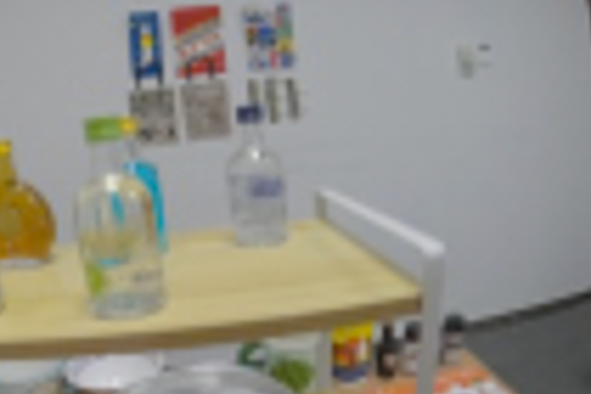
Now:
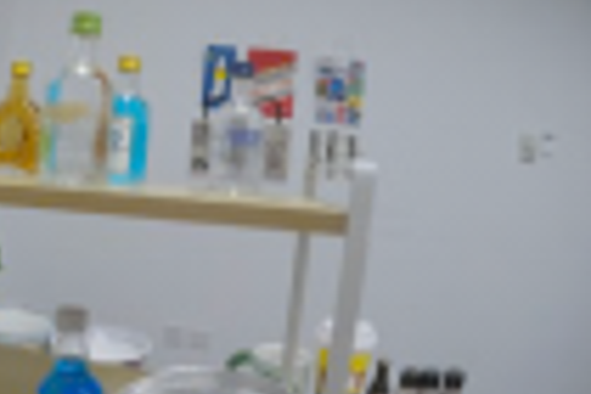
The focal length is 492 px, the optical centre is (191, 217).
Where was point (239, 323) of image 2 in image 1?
hidden
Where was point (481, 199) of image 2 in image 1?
[427, 118]
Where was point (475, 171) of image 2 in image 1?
[417, 92]
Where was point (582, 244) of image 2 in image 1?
[534, 145]
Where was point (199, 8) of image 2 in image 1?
out of view
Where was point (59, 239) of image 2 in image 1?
hidden
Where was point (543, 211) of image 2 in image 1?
[490, 119]
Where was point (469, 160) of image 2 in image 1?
[410, 82]
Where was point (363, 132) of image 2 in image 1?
[299, 73]
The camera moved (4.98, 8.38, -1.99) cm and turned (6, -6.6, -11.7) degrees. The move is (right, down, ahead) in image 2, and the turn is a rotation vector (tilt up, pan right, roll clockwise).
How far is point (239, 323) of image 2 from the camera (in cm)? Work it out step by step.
Match in image 1: hidden, so can't triangulate
Depth ≈ 211.0 cm
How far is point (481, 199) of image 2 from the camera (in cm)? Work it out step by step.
Match in image 1: (427, 118)
Lens distortion: too large to triangulate
Depth ≈ 194.4 cm
